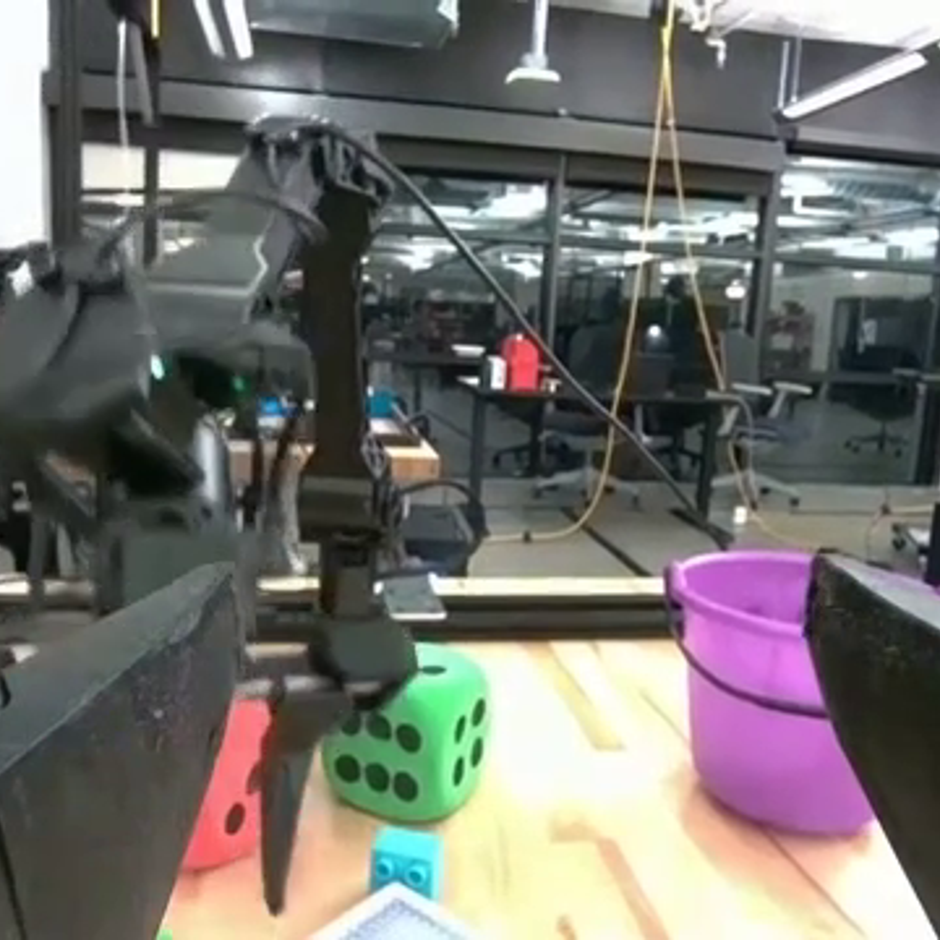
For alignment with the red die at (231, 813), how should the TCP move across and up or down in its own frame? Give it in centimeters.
12.5 centimeters to the left, then 25.8 centimeters down
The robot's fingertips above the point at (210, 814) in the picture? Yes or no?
yes
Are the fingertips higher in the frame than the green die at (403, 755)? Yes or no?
yes
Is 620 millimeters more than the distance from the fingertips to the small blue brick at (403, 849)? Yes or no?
yes
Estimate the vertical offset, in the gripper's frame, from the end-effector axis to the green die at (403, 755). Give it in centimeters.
26.0 centimeters down
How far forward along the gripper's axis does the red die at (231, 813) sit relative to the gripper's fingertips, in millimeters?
approx. 240 millimeters
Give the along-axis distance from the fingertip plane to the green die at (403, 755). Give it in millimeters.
approx. 285 millimeters
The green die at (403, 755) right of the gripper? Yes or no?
no
